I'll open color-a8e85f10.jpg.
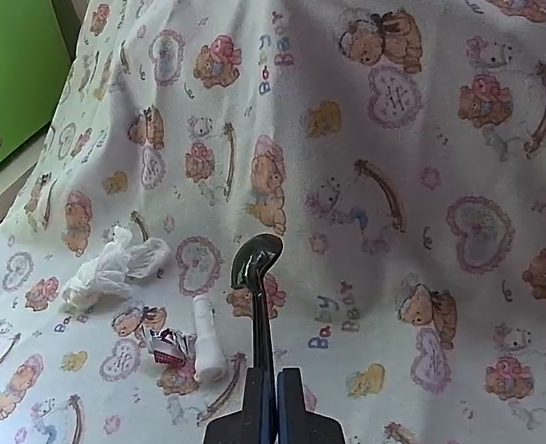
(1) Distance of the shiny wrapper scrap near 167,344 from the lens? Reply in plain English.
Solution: Estimated at 21.3 centimetres.
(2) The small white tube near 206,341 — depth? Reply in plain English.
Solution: It's 21.1 centimetres away.
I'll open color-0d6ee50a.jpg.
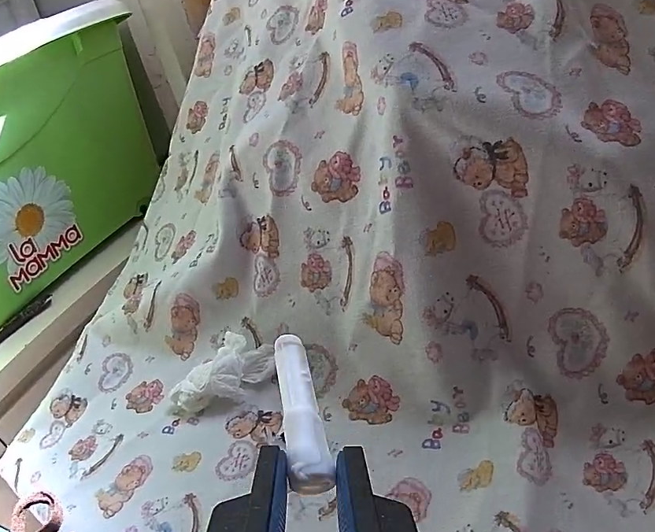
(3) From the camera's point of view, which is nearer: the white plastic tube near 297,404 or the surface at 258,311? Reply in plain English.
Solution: The white plastic tube near 297,404 is nearer.
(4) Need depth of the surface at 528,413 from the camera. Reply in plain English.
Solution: It's 21.7 centimetres away.
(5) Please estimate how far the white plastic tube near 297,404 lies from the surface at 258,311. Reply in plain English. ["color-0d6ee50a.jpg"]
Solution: They're about 19.6 centimetres apart.
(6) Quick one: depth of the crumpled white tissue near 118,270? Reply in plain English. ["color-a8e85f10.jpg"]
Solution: Roughly 25.4 centimetres.
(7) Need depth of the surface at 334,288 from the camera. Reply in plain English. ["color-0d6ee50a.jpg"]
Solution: Estimated at 29.3 centimetres.
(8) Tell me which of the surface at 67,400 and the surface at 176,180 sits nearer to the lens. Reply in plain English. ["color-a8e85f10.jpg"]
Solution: The surface at 67,400.
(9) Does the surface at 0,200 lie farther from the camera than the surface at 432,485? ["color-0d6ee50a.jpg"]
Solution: Yes.
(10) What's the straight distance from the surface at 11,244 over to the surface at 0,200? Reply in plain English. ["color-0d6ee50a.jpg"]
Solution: ~4.9 centimetres
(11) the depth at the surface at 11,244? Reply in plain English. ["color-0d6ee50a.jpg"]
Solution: The camera is 42.8 centimetres from the surface at 11,244.
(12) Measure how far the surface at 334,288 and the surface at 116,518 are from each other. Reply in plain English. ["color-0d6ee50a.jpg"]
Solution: About 19.4 centimetres apart.
